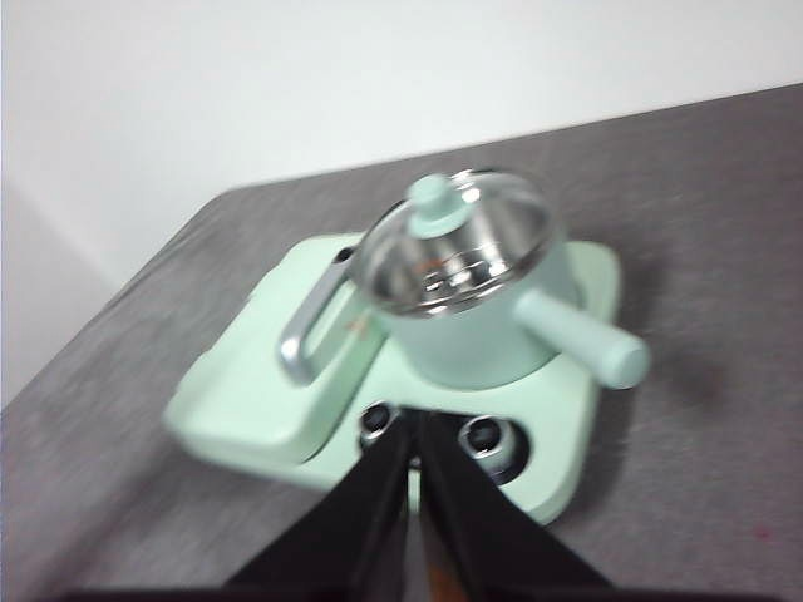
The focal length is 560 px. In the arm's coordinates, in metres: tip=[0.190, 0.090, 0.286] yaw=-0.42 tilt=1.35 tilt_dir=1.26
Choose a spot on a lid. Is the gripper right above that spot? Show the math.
Lid: pixel (469, 231)
Going straight down, the gripper lands: below the picture
Gap right in the picture ≈ -0.005 m
Gap up in the picture ≈ 0.280 m
Picture right, in the arm's axes = (cos(yaw), sin(yaw)) = (cos(-0.42), sin(-0.42)) = (0.913, -0.408)
Picture up, in the arm's axes = (-sin(yaw), cos(yaw)) = (0.408, 0.913)
Move = gap right × picture right + gap up × picture up = -0.005 × (0.913, -0.408) + 0.280 × (0.408, 0.913) = (0.110, 0.258) m
New position = tip + move = (0.190, 0.090) + (0.110, 0.258) = (0.300, 0.348) m
Distance to move = √(0.110² + 0.258²) = 0.280 m
Lined up (within 0.02 m)? 0.280 ≥ 0.02, so no
